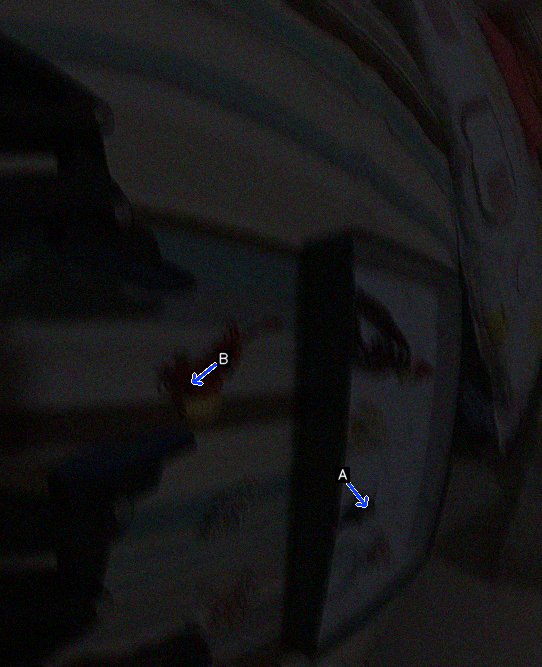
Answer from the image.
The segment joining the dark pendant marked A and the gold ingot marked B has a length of 7.2in.
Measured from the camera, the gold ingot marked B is 5.4in away.
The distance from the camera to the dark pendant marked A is 9.1in.
